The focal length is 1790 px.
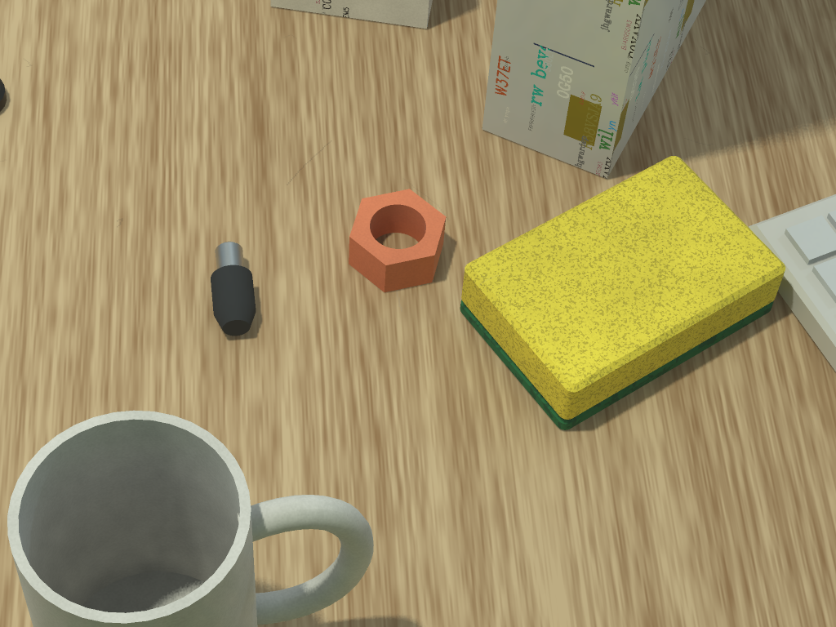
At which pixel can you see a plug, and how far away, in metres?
[233, 291], 0.638 metres

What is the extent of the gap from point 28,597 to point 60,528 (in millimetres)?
44

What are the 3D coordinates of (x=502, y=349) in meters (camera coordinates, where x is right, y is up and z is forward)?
(0.030, -0.013, 0.640)

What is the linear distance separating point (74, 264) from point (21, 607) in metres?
0.139

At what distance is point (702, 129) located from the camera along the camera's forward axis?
71.4 centimetres

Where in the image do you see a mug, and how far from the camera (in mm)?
(162,531), 562 mm

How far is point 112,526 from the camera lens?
554 mm

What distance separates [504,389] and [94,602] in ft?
0.532

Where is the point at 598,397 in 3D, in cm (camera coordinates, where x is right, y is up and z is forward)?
(6.3, -2.9, 62.3)

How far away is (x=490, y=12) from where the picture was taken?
746 mm

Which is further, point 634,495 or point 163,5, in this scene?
point 163,5

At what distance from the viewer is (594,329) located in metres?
0.621

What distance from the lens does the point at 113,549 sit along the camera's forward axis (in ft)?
1.853

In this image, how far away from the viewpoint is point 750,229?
67.0cm

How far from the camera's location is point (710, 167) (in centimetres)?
70.2

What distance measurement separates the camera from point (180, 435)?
511mm

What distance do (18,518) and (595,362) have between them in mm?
214

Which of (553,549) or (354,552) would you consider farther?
(553,549)
